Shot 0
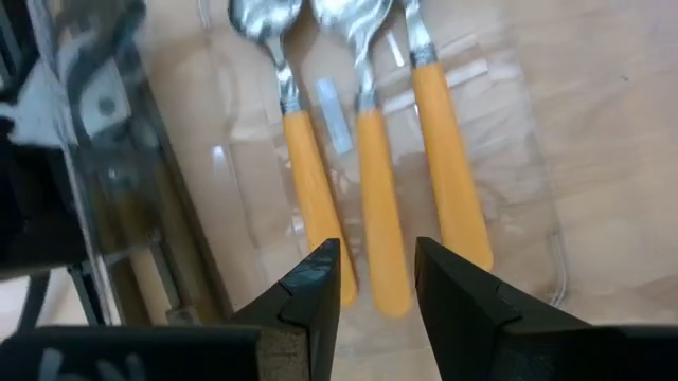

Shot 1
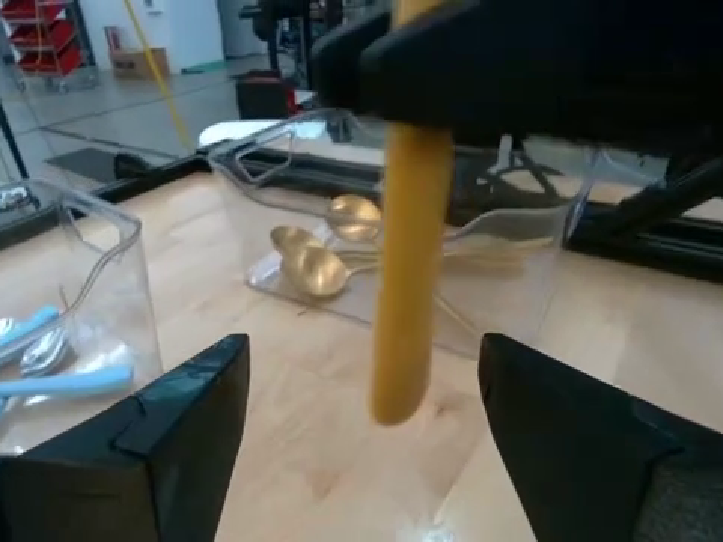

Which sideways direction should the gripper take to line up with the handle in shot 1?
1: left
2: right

1

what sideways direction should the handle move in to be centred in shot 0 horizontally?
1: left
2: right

1

